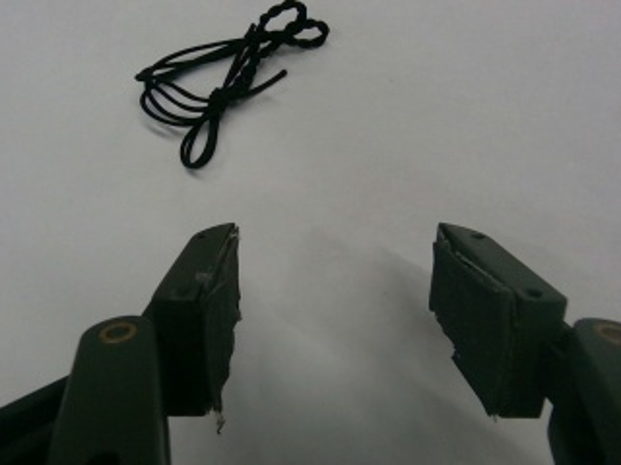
**Which of the two, the point at x=35, y=192 or the point at x=305, y=353, is further from the camera?
a: the point at x=305, y=353
b: the point at x=35, y=192**
b

**Give me the range from the camera to the point at x=544, y=239.
a: 0.413 metres
b: 0.226 metres
c: 0.124 metres**
c

**Quick one: depth of the point at x=495, y=200?
a: 0.069 metres
b: 0.037 metres
c: 0.128 metres**
c

**Depth of the point at x=392, y=355 from the viewer?
a: 0.062 metres
b: 0.119 metres**
b

**Give the depth of the point at x=202, y=223 relative to the camera.
a: 0.134 metres
b: 0.075 metres
c: 0.240 metres**
a

